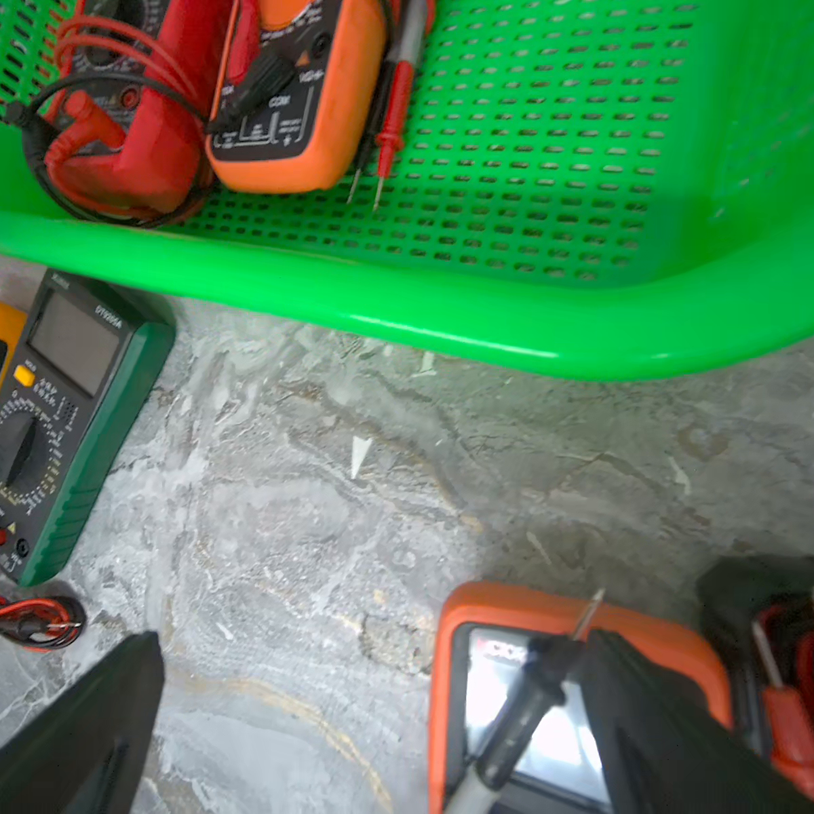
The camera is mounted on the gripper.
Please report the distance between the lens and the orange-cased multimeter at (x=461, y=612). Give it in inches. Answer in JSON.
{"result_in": 5.8}

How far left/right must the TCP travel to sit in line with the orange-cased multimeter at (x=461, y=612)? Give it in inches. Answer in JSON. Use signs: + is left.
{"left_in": -1.1}

